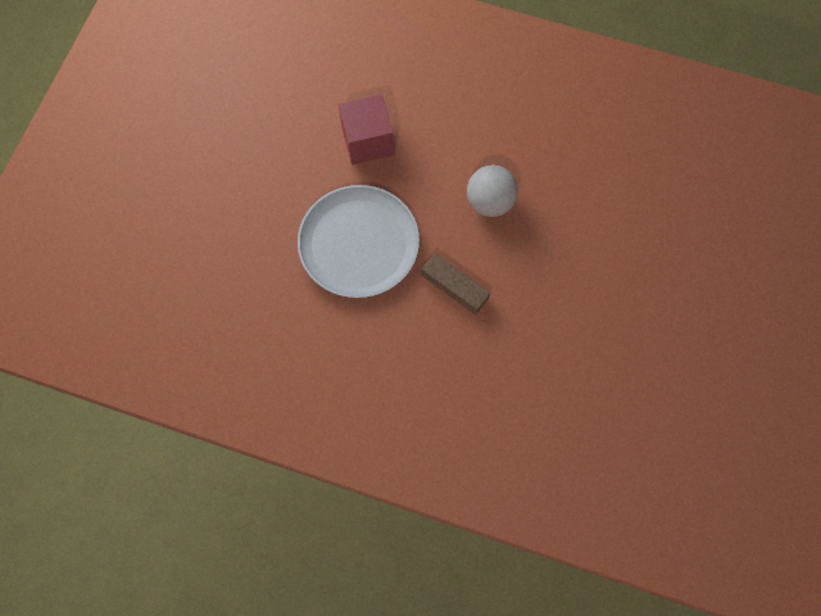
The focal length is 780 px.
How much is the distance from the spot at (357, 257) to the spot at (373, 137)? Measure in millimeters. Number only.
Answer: 133
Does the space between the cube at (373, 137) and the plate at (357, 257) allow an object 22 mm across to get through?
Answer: yes
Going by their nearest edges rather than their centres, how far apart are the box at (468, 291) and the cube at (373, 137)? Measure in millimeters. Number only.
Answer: 138
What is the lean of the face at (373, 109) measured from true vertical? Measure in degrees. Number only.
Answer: 90
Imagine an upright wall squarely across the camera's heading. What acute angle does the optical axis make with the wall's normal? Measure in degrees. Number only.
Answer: 72
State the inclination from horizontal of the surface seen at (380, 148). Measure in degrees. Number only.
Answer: 90
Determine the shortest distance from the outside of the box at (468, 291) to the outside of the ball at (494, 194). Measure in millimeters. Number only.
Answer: 67
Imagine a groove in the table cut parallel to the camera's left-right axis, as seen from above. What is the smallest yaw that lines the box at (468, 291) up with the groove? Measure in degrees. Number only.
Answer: 38
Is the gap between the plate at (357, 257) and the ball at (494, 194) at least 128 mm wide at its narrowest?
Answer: no
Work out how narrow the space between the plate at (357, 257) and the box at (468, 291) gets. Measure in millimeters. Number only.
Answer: 11
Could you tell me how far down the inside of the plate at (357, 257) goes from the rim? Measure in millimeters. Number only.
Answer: 10
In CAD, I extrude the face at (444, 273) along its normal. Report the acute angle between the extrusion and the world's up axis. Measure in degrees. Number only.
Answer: 1
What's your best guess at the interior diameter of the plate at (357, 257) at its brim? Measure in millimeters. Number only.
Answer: 129
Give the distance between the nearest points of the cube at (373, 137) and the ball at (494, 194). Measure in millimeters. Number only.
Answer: 97
